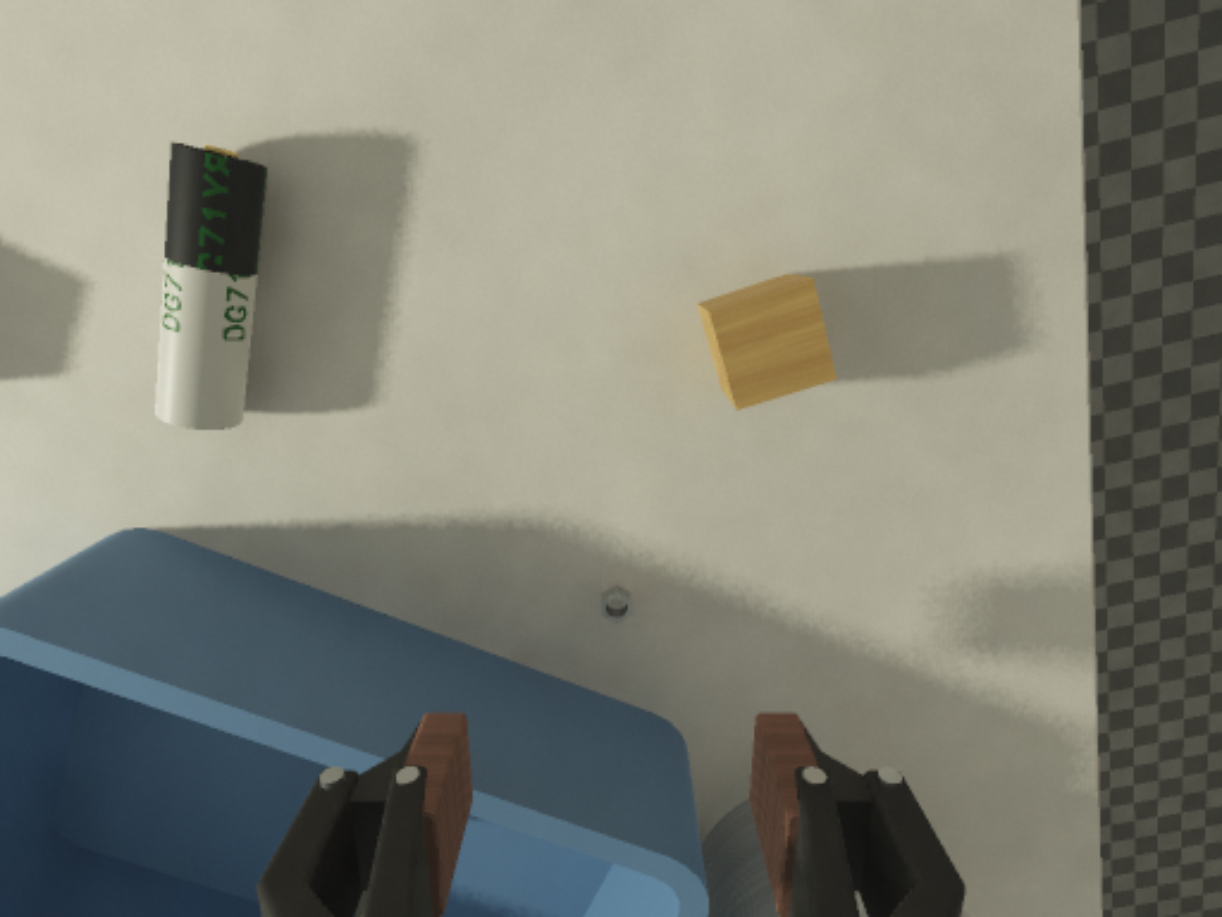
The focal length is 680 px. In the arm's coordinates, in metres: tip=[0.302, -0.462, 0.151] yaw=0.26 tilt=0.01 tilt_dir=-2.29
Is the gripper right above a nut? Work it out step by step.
Nut: pixel (616, 612)
Spot straight below the gripper: (612, 618)
Error right in the picture ≈ 0.001 m
Error up in the picture ≈ 0.004 m
Picture right, in the arm's axes = (cos(yaw), sin(yaw)) = (cos(0.26), sin(0.26)) = (0.966, 0.257)
Picture up, in the arm's axes = (-sin(yaw), cos(yaw)) = (-0.257, 0.966)
Move = error right * picture right + error up * picture up = 0.001 * (0.966, 0.257) + 0.004 * (-0.257, 0.966) = (0.000, 0.004) m
Target = tip + move = (0.302, -0.462) + (0.000, 0.004) = (0.302, -0.458) m
Length of the move = sqrt(0.000^2 + 0.004^2) = 0.004 m
Lined up (within 0.02 m)? 0.004 < 0.02, so yes
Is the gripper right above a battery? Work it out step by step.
Battery: pixel (208, 285)
Spot straight below the gripper: (612, 618)
Error right in the picture ≈ -0.101 m
Error up in the picture ≈ 0.106 m
Picture right, in the arm's axes = (cos(yaw), sin(yaw)) = (cos(0.26), sin(0.26)) = (0.966, 0.257)
Picture up, in the arm's axes = (-sin(yaw), cos(yaw)) = (-0.257, 0.966)
Move = error right * picture right + error up * picture up = -0.101 * (0.966, 0.257) + 0.106 * (-0.257, 0.966) = (-0.125, 0.076) m
Target = tip + move = (0.302, -0.462) + (-0.125, 0.076) = (0.177, -0.386) m
Length of the move = sqrt((-0.125)^2 + 0.076^2) = 0.146 m
Lined up (within 0.02 m)? 0.146 >= 0.02, so no
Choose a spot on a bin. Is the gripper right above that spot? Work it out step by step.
Bin: pixel (316, 693)
Spot straight below the gripper: (612, 618)
Error right in the picture ≈ -0.078 m
Error up in the picture ≈ 0.003 m
Picture right, in the arm's axes = (cos(yaw), sin(yaw)) = (cos(0.26), sin(0.26)) = (0.966, 0.257)
Picture up, in the arm's axes = (-sin(yaw), cos(yaw)) = (-0.257, 0.966)
Move = error right * picture right + error up * picture up = -0.078 * (0.966, 0.257) + 0.003 * (-0.257, 0.966) = (-0.076, -0.017) m
Target = tip + move = (0.302, -0.462) + (-0.076, -0.017) = (0.226, -0.479) m
Length of the move = sqrt((-0.076)^2 + (-0.017)^2) = 0.078 m
Lined up (within 0.02 m)? 0.078 >= 0.02, so no
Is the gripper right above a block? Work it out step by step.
Block: pixel (767, 340)
Spot straight below the gripper: (612, 618)
Error right in the picture ≈ 0.038 m
Error up in the picture ≈ 0.093 m
Picture right, in the arm's axes = (cos(yaw), sin(yaw)) = (cos(0.26), sin(0.26)) = (0.966, 0.257)
Picture up, in the arm's axes = (-sin(yaw), cos(yaw)) = (-0.257, 0.966)
Move = error right * picture right + error up * picture up = 0.038 * (0.966, 0.257) + 0.093 * (-0.257, 0.966) = (0.013, 0.100) m
Target = tip + move = (0.302, -0.462) + (0.013, 0.100) = (0.315, -0.362) m
Length of the move = sqrt(0.013^2 + 0.100^2) = 0.101 m
Lined up (within 0.02 m)? 0.101 >= 0.02, so no
